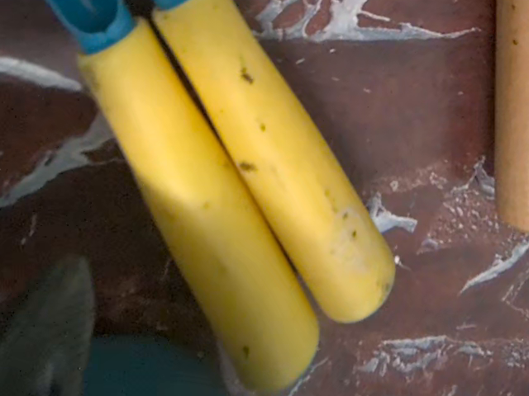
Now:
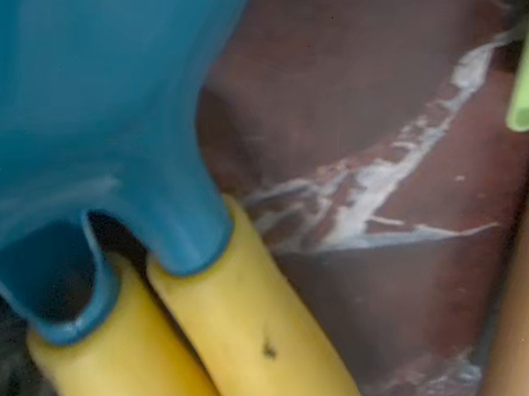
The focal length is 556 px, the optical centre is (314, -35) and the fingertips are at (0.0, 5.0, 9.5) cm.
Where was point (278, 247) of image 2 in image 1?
[289, 31]
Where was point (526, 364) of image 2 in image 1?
[519, 131]
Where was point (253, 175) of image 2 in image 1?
out of view
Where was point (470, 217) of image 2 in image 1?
[451, 20]
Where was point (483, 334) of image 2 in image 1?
[494, 145]
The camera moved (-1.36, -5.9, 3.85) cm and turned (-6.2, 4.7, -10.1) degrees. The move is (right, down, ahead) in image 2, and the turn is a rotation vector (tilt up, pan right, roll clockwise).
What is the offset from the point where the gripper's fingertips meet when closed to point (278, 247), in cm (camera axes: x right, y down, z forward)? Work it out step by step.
Match in image 1: (289, 31)
Lens distortion: small
Corrected for the turn = (289, 31) rotated by (6.2, -4.7, 10.1) degrees = (238, -38)
Shift in y = -38 − 247 = -285 px
Pixels from centre = -38 − (-35) = -3 px
Depth = (focal length × move down − pixels from centre × move ahead) / shift = (556 × (-5.9) − (-3) × 3.85) / (-285) = (-3280.4 − (-11.55)) / (-285) = -3268.85 / (-285) = 11.5 cm
Right of the camera ≈ -0.7 cm
Down from the camera ≈ 5.5 cm
Offset = (right, down, depth) − fingertips = (-0.7, 5.5, 11.5) − (0.0, 5.0, 9.5) = (-0.7, 0.5, 2.0) cm
Would closing now pinch that exact spot? no
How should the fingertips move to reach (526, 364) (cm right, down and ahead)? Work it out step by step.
Match in image 1: (519, 131)
Lens distortion: small
Corrected for the turn = (519, 131) rotated by (6.2, -4.7, 10.1) degrees = (439, 92)
Shift in y = 92 − 364 = -272 px
Pixels from centre = 92 − (-35) = 127 px
Depth = (focal length × move down − pixels from centre × move ahead) / shift = (556 × (-5.9) − 127 × 3.85) / (-272) = (-3280.4 − 488.95) / (-272) = -3769.35 / (-272) = 13.9 cm
Right of the camera ≈ 5.3 cm
Down from the camera ≈ 9.4 cm
Offset = (right, down, depth) − fingertips = (5.3, 9.4, 13.9) − (0.0, 5.0, 9.5) = (5.3, 4.4, 4.4) cm
Would closing now pinch that exact spot? no
